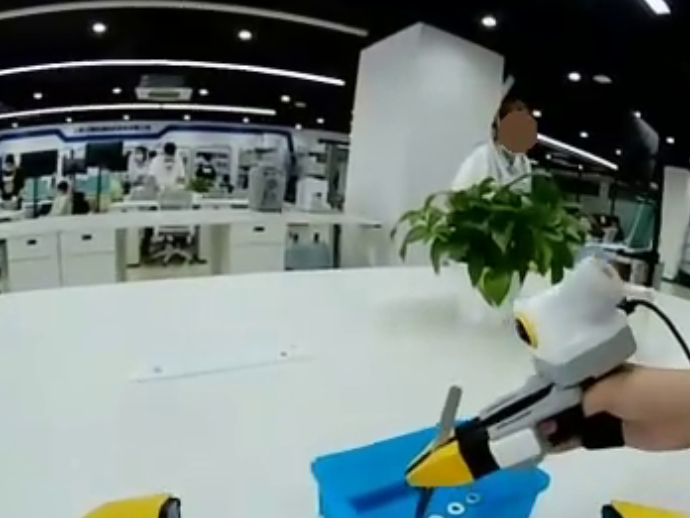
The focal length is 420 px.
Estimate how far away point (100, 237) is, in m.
2.03
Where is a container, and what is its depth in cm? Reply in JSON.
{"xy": [365, 497], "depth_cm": 34.2}
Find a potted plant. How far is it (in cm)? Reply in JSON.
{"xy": [506, 233], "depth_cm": 73.1}
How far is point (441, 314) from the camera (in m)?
0.92
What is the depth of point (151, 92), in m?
4.39
